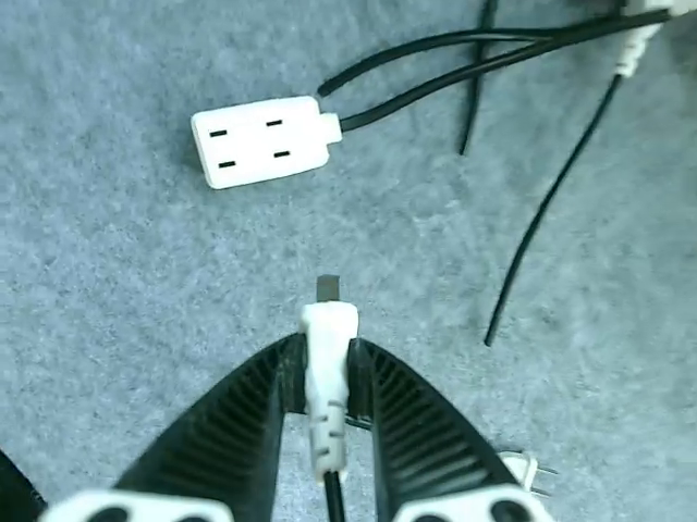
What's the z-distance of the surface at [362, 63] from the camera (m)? ~0.205 m
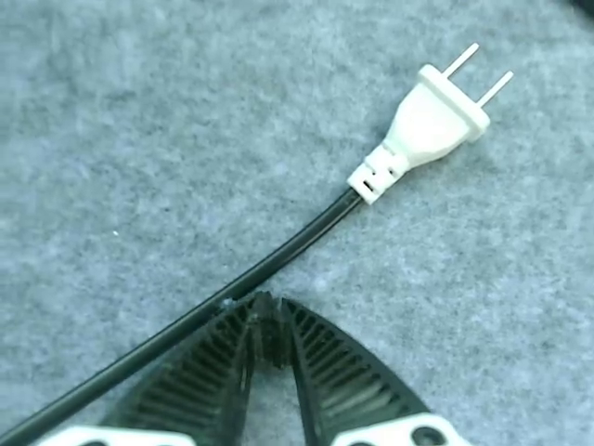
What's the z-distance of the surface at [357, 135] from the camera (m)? ~0.123 m
